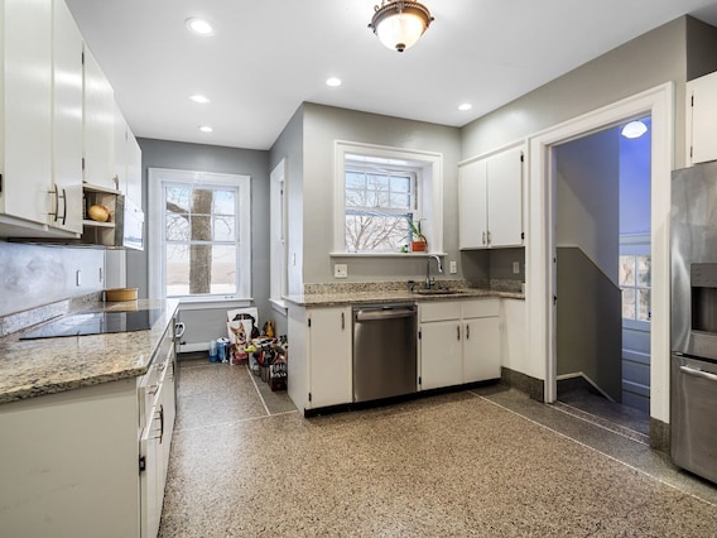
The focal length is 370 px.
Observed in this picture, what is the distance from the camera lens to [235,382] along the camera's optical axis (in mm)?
3782

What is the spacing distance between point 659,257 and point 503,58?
178cm

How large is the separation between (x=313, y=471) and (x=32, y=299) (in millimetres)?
1855

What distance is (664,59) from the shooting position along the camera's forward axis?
2.40m

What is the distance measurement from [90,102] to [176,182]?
2.92 m

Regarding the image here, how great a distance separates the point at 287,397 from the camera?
3.37 m

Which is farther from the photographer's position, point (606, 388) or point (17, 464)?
point (606, 388)

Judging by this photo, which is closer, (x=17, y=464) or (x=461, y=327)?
(x=17, y=464)

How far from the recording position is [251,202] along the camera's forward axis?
16.1 ft

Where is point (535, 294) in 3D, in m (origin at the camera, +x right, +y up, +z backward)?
(1.58, -0.23, -3.32)

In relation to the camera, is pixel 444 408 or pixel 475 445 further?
pixel 444 408

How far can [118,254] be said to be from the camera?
3.94 m

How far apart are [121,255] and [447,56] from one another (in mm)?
3769

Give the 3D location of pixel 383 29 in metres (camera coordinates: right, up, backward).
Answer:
(0.14, 1.33, -2.07)

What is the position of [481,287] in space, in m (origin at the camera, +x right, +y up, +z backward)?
(1.39, -0.21, -4.20)

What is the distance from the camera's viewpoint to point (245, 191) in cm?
490

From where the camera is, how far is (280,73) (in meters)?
2.98

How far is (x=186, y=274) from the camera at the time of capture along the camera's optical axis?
15.6 ft

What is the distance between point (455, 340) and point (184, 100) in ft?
11.0

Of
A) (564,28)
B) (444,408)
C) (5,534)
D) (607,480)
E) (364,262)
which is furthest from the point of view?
(364,262)

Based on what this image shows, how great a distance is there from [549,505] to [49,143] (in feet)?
8.95

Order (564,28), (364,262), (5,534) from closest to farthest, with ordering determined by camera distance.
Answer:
(5,534) < (564,28) < (364,262)

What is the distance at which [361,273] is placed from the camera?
375 cm
